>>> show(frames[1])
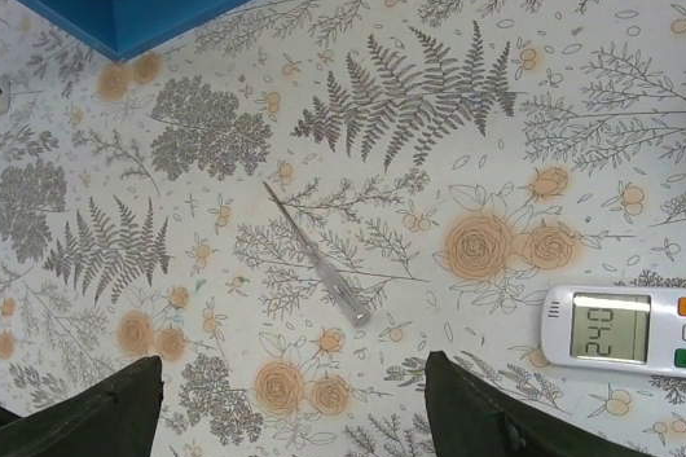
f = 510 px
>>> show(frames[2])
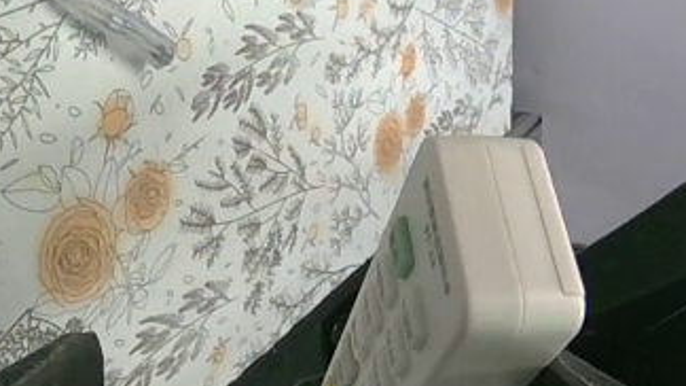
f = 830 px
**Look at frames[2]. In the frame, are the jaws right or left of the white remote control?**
Left

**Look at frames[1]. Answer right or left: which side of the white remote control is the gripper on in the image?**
Left

